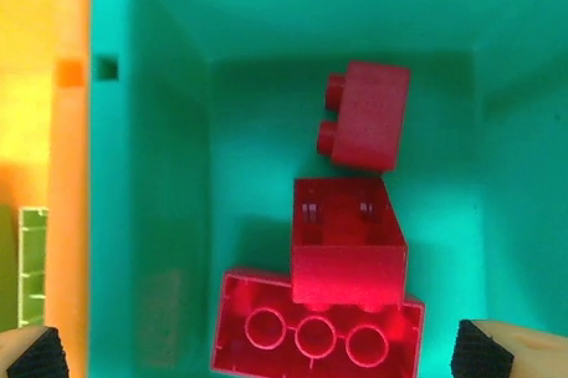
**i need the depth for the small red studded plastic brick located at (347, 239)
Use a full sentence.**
The distance between the lens and the small red studded plastic brick located at (347, 239) is 141 millimeters.

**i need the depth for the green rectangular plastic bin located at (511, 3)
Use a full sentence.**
The distance between the lens and the green rectangular plastic bin located at (511, 3) is 131 millimeters.

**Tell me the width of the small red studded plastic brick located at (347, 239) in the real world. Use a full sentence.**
The small red studded plastic brick located at (347, 239) measures 31 millimeters across.

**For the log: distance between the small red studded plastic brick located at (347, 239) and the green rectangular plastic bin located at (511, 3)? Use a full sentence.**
The estimated distance from the green rectangular plastic bin located at (511, 3) to the small red studded plastic brick located at (347, 239) is 79 millimeters.

